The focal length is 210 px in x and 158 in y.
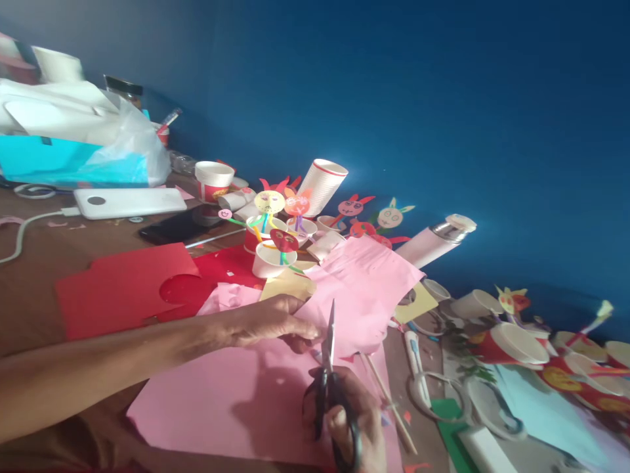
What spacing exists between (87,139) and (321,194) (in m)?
0.473

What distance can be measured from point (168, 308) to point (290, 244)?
199 millimetres

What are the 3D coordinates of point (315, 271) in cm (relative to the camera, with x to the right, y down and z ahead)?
(0.1, 7.4, 32.6)

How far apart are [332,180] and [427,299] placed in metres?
0.371

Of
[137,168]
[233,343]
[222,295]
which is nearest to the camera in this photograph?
[233,343]

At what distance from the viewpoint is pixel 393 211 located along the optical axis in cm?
43.7

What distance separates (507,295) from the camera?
45.1cm

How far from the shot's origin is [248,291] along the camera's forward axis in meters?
0.331

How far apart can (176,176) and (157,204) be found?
0.743 ft

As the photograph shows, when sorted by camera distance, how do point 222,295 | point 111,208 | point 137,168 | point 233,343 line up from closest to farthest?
point 233,343 < point 222,295 < point 111,208 < point 137,168

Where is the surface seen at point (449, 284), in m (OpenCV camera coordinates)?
(0.328, 0.157, 0.508)

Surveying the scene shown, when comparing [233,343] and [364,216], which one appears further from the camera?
[364,216]

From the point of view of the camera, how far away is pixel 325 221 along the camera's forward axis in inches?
19.80

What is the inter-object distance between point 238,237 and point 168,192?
18.6 centimetres

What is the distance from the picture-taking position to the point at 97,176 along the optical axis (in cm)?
35.7

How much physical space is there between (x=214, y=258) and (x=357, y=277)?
25.6cm

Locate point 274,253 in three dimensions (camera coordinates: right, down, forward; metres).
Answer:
(-0.077, 0.043, 0.387)

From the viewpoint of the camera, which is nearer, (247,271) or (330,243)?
(247,271)

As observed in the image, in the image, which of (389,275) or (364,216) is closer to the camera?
(389,275)

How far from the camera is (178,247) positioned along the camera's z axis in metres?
0.336

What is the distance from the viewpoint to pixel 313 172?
39.5 centimetres

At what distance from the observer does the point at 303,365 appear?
0.905ft

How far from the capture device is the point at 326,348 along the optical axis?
22.3 cm
